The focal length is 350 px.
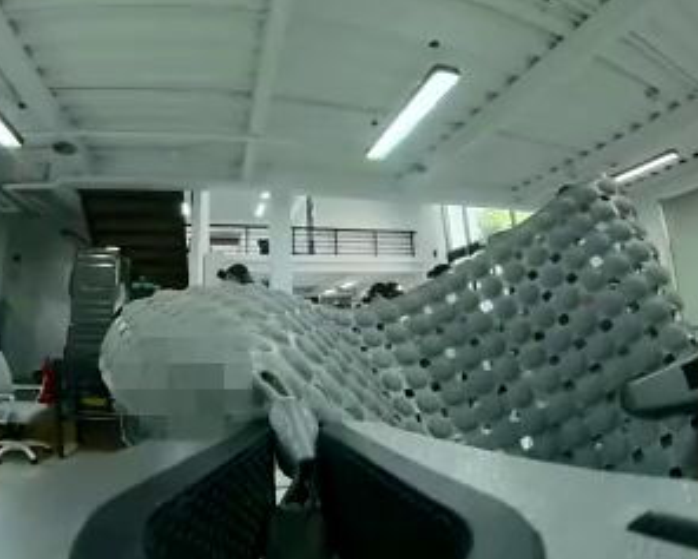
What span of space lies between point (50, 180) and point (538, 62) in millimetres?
4550

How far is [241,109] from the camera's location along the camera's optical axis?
2.577m

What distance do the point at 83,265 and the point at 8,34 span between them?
2405mm

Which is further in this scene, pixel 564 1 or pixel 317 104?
pixel 317 104

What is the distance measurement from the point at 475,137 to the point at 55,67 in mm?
3367

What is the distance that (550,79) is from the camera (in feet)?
7.060

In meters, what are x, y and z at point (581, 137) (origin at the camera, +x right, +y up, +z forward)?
(2.526, 1.459, 3.362)

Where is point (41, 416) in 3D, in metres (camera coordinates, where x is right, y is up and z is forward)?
(-2.523, -1.216, 2.252)

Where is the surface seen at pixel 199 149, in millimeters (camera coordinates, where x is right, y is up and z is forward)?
(-1444, 1266, 3121)

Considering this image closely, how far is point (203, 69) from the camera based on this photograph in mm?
2045

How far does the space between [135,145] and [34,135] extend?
96.4 centimetres

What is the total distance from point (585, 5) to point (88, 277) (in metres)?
4.717

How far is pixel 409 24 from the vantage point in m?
1.857

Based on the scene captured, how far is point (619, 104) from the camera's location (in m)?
2.710

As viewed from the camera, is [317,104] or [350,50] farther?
[317,104]

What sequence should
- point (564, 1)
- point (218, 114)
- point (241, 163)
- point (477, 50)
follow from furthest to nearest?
point (241, 163), point (218, 114), point (477, 50), point (564, 1)

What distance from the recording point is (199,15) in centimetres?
158.5

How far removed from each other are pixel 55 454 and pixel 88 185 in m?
2.663

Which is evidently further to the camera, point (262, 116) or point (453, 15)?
point (262, 116)

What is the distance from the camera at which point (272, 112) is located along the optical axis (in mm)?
2662

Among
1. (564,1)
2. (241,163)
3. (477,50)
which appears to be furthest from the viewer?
(241,163)

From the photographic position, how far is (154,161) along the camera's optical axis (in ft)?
10.398

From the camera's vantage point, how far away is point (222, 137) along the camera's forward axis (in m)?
2.565
